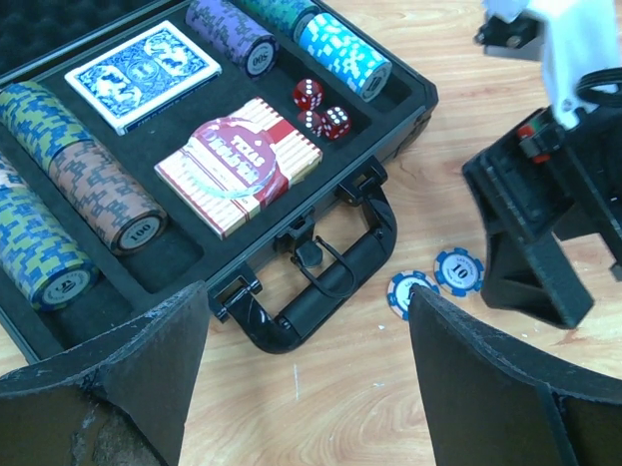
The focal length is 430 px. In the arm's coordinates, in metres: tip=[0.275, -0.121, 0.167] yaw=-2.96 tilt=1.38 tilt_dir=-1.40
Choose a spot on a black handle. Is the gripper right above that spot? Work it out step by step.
Black handle: at (321, 300)
Spot straight below the gripper: (291, 377)
Offset right in the image ≈ 0.018 m
Offset up in the image ≈ 0.046 m
Image right, in the arm's axes = (cos(yaw), sin(yaw)) = (cos(-2.96), sin(-2.96)) = (-0.984, -0.181)
Image up, in the arm's axes = (-sin(yaw), cos(yaw)) = (0.181, -0.984)
Move = offset right * image right + offset up * image up = 0.018 * (-0.984, -0.181) + 0.046 * (0.181, -0.984) = (-0.009, -0.049) m
New position = tip + move = (0.275, -0.121) + (-0.009, -0.049) = (0.266, -0.170) m
Length of the move = sqrt((-0.009)^2 + (-0.049)^2) = 0.050 m
Lined up (within 0.02 m)? 0.050 >= 0.02, so no
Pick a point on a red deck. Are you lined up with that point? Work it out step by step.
Red deck: at (281, 150)
Spot straight below the gripper: (291, 377)
Offset right in the image ≈ -0.013 m
Offset up in the image ≈ 0.135 m
Image right, in the arm's axes = (cos(yaw), sin(yaw)) = (cos(-2.96), sin(-2.96)) = (-0.984, -0.181)
Image up, in the arm's axes = (-sin(yaw), cos(yaw)) = (0.181, -0.984)
Move = offset right * image right + offset up * image up = -0.013 * (-0.984, -0.181) + 0.135 * (0.181, -0.984) = (0.037, -0.130) m
New position = tip + move = (0.275, -0.121) + (0.037, -0.130) = (0.312, -0.251) m
Length of the move = sqrt(0.037^2 + (-0.130)^2) = 0.135 m
Lined up (within 0.02 m)? 0.135 >= 0.02, so no
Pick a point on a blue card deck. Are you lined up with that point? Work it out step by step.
Blue card deck: at (146, 75)
Spot straight below the gripper: (291, 377)
Offset right in the image ≈ -0.112 m
Offset up in the image ≈ 0.197 m
Image right, in the arm's axes = (cos(yaw), sin(yaw)) = (cos(-2.96), sin(-2.96)) = (-0.984, -0.181)
Image up, in the arm's axes = (-sin(yaw), cos(yaw)) = (0.181, -0.984)
Move = offset right * image right + offset up * image up = -0.112 * (-0.984, -0.181) + 0.197 * (0.181, -0.984) = (0.146, -0.174) m
New position = tip + move = (0.275, -0.121) + (0.146, -0.174) = (0.421, -0.295) m
Length of the move = sqrt(0.146^2 + (-0.174)^2) = 0.227 m
Lined up (within 0.02 m)? 0.227 >= 0.02, so no
